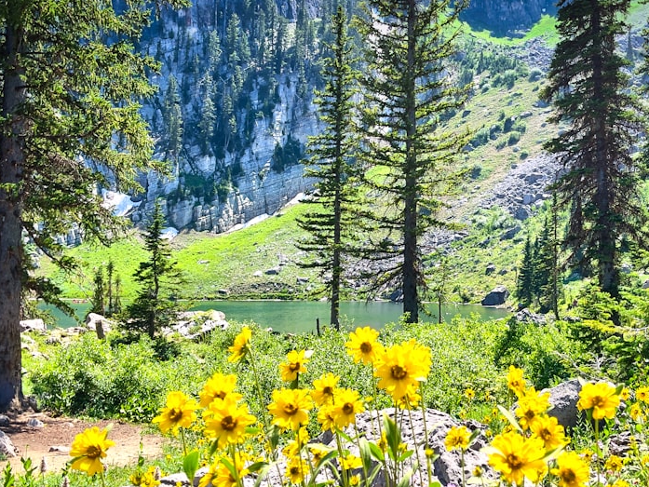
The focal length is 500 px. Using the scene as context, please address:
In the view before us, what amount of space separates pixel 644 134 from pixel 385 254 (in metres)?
10.6

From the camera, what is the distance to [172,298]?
923 inches

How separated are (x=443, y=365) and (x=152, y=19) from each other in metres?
10.9

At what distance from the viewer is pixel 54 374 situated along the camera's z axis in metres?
11.7

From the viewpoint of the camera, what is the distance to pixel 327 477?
352 centimetres

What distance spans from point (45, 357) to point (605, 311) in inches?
601

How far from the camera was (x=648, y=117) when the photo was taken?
66.0 ft

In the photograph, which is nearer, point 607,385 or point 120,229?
point 607,385

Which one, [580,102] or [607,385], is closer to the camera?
[607,385]

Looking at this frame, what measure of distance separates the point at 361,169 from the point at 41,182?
13984mm

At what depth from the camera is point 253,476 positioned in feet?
9.74

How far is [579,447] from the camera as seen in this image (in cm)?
506

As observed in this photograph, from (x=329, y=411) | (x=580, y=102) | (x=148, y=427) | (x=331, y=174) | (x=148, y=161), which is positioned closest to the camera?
(x=329, y=411)

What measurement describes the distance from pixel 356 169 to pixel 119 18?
12535 mm

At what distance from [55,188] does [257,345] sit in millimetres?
8225

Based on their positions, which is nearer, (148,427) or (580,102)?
(148,427)

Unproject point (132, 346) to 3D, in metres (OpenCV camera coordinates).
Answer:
(-5.72, 3.11, 14.95)

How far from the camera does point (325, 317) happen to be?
6748cm

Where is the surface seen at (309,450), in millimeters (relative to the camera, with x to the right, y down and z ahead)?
(-66, 936, 2219)

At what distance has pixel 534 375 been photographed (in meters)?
10.5

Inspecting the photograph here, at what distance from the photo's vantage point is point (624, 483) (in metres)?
2.20

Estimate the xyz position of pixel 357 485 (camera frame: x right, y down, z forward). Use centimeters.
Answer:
(14, 105, 212)

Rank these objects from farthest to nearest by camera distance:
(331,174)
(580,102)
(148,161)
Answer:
(331,174) → (580,102) → (148,161)
